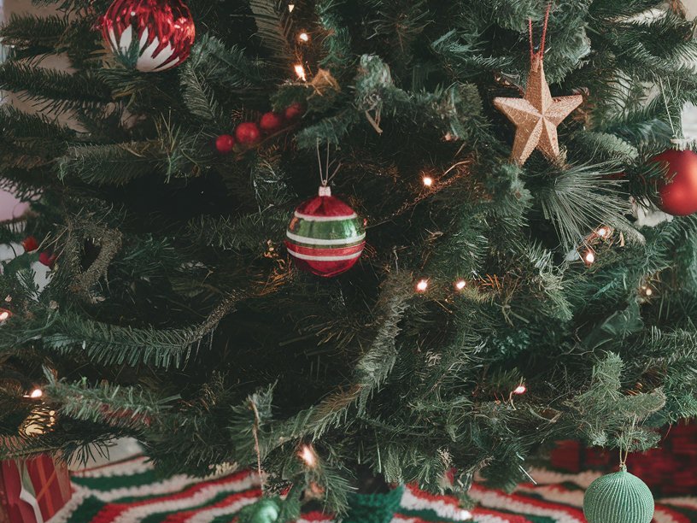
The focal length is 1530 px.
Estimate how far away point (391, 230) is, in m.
1.574
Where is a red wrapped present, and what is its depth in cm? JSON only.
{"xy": [660, 462], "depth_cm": 207.8}
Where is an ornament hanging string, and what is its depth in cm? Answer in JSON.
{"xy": [257, 444], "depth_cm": 142.7}
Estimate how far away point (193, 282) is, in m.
1.534
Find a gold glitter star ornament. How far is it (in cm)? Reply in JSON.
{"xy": [537, 115], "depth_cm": 143.8}
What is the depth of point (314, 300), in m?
1.565
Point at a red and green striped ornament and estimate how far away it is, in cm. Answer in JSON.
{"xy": [325, 235], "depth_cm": 143.3}
